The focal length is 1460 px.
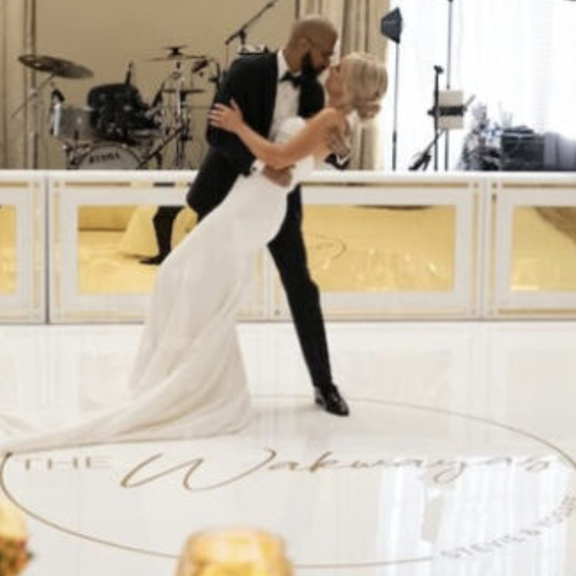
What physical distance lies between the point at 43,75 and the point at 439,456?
6.35 meters

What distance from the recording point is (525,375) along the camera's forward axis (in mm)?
6607

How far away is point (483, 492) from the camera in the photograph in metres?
4.76

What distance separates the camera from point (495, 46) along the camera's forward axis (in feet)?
37.0

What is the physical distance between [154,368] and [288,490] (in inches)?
35.2

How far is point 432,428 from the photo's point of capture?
5.62 meters

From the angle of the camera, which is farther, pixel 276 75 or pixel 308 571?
pixel 276 75

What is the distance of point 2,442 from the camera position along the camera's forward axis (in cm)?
514

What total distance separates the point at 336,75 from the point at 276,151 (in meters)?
0.35

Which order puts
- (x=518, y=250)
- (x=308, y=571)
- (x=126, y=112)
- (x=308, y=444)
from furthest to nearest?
(x=126, y=112) > (x=518, y=250) > (x=308, y=444) > (x=308, y=571)

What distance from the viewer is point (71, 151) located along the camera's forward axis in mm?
10367

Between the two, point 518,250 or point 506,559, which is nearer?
point 506,559

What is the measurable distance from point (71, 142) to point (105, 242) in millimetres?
2869

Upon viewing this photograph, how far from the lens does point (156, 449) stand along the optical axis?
514 centimetres

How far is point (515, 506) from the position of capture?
4.61 meters

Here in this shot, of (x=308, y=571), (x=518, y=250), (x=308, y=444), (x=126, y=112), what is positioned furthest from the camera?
(x=126, y=112)

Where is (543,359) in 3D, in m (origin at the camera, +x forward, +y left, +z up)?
(6.98, -1.20, -0.33)

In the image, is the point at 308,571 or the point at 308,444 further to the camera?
the point at 308,444

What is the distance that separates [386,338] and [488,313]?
0.83m

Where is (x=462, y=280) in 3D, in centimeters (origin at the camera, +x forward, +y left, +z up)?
(791, -93, 5)

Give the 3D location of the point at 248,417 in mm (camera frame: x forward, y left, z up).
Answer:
(5479, 150, -485)

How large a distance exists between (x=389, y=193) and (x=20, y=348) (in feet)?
6.98

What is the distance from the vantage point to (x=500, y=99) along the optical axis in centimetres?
1132
